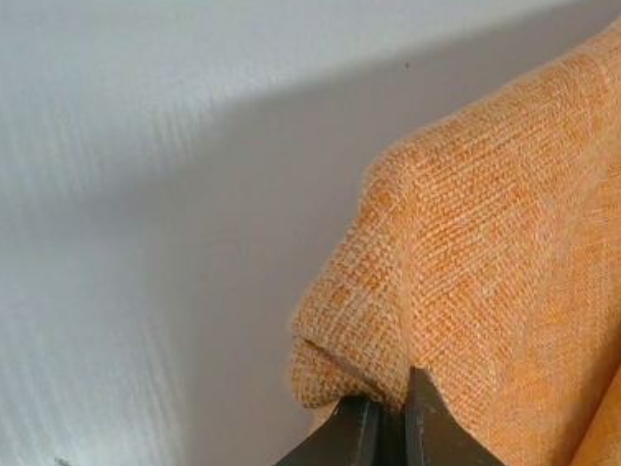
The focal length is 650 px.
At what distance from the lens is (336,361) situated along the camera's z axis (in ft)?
0.404

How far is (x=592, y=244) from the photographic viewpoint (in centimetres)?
25.9

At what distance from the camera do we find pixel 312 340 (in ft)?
0.412

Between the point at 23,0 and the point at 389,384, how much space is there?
14.7 centimetres

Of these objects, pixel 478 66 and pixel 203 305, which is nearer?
pixel 203 305

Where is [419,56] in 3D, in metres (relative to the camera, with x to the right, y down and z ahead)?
(0.038, -0.060, 0.226)

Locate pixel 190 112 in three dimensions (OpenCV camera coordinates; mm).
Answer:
(-36, -36, 208)

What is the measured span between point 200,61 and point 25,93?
0.049 metres

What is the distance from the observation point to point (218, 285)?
21.4 cm

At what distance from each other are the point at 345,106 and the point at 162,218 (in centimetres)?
6.9

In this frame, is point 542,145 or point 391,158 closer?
point 391,158

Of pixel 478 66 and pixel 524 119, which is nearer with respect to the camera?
pixel 524 119

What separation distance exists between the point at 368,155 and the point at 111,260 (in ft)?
0.292

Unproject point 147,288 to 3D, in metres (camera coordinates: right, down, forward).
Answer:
(-0.050, 0.018, 0.208)

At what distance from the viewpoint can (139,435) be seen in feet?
0.717

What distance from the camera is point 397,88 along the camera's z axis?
0.225m

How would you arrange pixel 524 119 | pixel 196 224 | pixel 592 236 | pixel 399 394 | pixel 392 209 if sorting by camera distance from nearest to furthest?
pixel 399 394, pixel 392 209, pixel 524 119, pixel 196 224, pixel 592 236

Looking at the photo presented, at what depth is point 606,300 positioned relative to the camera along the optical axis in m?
0.267

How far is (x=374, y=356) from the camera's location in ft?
0.395

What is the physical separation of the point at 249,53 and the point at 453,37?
0.072m

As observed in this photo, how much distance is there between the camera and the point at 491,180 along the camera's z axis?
0.561ft

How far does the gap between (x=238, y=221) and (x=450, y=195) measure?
0.257 feet

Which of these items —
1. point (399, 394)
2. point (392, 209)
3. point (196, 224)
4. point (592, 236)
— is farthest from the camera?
point (592, 236)
